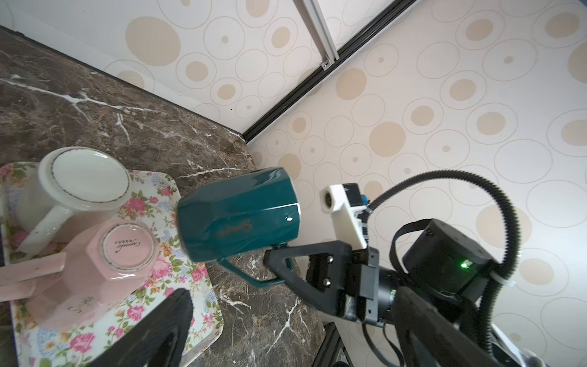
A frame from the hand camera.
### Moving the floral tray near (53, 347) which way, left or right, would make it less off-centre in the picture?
right

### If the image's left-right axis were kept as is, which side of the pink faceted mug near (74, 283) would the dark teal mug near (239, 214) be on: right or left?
right

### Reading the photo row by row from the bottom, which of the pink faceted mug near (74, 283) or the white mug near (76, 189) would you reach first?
the pink faceted mug

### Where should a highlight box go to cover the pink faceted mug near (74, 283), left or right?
left

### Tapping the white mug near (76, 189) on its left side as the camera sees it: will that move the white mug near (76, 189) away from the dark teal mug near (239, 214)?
no

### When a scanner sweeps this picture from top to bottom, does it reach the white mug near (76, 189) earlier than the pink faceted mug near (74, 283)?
yes

